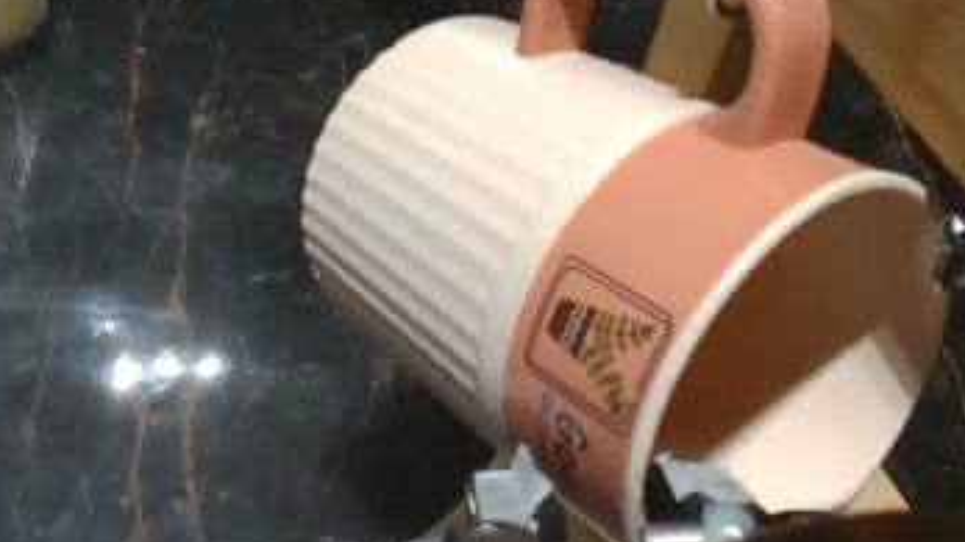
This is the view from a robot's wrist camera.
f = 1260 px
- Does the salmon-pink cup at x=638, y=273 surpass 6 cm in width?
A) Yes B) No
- A
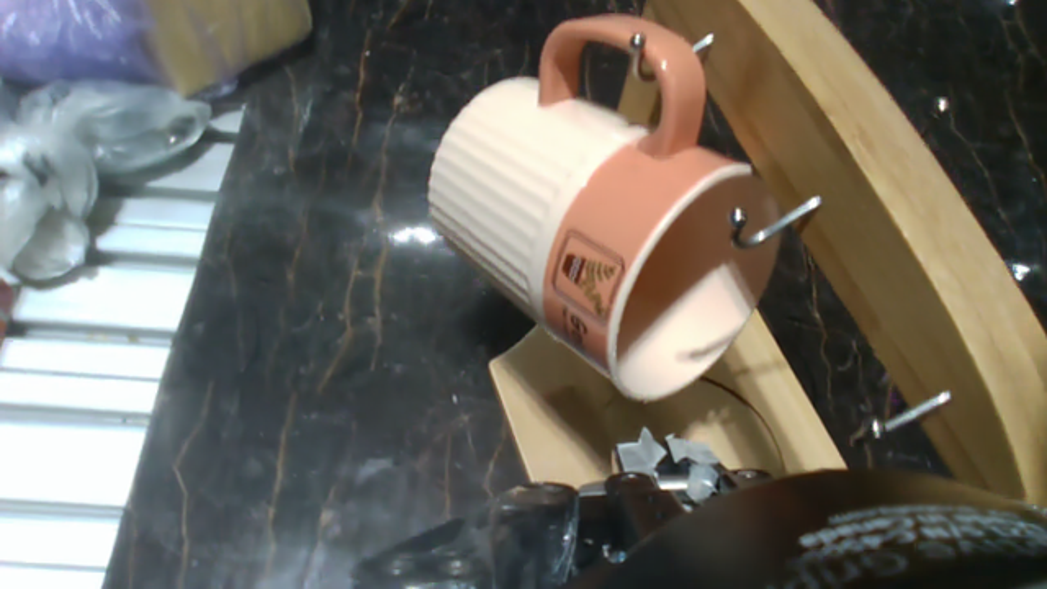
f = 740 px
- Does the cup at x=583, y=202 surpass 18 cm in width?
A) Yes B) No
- B
